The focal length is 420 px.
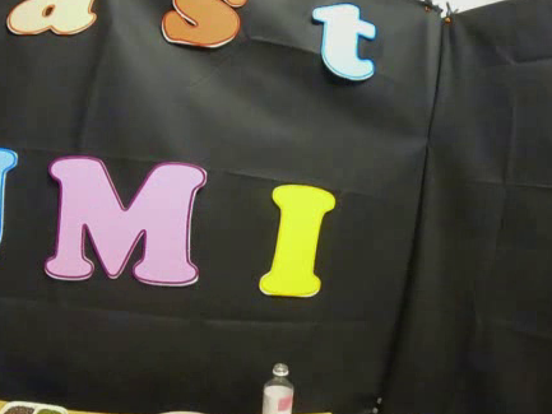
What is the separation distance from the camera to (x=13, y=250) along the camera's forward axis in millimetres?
805

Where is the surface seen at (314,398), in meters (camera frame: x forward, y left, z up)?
(0.999, -0.102, -0.590)

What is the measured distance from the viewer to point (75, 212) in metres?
0.849

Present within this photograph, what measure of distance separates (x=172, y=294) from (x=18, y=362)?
457 millimetres

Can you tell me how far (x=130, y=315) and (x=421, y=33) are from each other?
1.245m

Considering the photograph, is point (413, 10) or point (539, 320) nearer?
point (539, 320)

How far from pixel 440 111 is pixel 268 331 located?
2.802 ft

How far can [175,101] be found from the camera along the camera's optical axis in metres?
0.924

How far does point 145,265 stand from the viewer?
89.0 cm

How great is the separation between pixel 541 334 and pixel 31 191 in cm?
119.3

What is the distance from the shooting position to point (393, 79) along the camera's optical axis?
1104mm

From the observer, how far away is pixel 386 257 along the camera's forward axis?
3.525 ft

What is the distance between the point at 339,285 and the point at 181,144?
0.562 meters

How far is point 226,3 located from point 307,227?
2.361ft

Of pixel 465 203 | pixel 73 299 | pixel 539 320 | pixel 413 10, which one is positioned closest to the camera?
pixel 539 320

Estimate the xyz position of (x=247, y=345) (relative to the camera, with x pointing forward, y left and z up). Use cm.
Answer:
(95.2, 7.2, -38.6)

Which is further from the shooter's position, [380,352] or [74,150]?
[380,352]

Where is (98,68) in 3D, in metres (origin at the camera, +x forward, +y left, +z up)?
(0.862, 0.422, 0.385)

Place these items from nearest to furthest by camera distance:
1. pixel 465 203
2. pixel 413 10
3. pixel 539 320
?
pixel 539 320, pixel 465 203, pixel 413 10

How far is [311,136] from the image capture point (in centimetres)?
102.3

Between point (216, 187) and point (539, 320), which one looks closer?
point (539, 320)

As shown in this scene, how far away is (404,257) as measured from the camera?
3.594 ft

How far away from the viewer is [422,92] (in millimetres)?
1140
